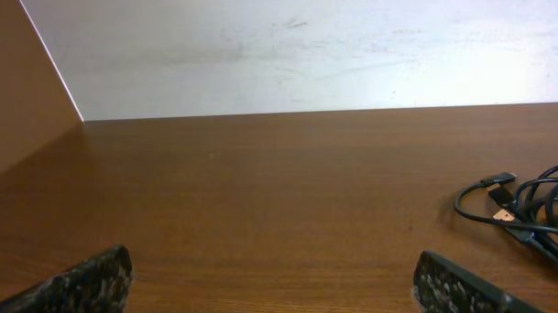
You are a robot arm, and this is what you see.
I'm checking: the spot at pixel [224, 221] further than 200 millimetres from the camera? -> Yes
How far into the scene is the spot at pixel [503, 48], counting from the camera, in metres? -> Around 0.527 metres
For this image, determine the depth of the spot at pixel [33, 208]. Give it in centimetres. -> Around 42.9 centimetres
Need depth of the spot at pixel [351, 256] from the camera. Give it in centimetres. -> Around 30.3 centimetres
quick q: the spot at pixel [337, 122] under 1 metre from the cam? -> Yes
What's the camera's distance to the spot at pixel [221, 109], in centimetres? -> Around 65.7 centimetres
